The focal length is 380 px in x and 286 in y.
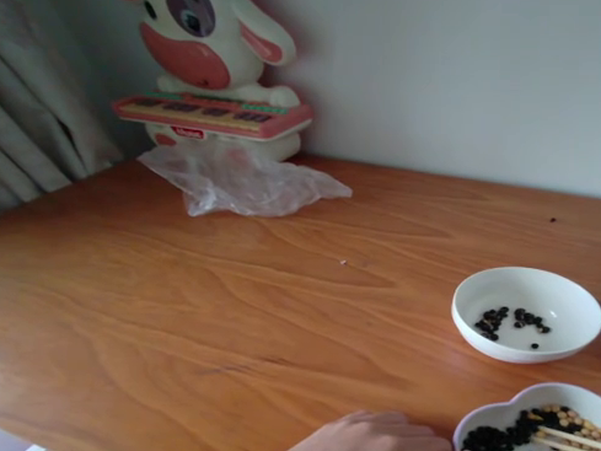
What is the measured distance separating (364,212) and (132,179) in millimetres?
376

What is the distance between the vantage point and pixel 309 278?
41.3cm

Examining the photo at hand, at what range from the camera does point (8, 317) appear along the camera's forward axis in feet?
1.39

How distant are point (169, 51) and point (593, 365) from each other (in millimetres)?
704

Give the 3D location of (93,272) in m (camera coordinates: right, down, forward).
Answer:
(-0.217, 0.076, 0.474)

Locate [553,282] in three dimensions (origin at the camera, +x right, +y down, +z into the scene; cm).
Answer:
(21.2, 5.8, 28.3)

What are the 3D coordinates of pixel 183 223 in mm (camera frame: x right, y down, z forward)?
(-143, 5, 558)

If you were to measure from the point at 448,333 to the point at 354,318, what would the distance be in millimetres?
91

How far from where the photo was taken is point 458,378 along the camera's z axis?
0.867 feet

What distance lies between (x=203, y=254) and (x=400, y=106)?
0.38 m

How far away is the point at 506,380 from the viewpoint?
0.829 ft

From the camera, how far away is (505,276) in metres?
0.30

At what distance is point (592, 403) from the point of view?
0.20 metres

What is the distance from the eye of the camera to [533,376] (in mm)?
252

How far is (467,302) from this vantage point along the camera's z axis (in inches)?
11.62

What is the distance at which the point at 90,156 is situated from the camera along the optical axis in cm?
70.9
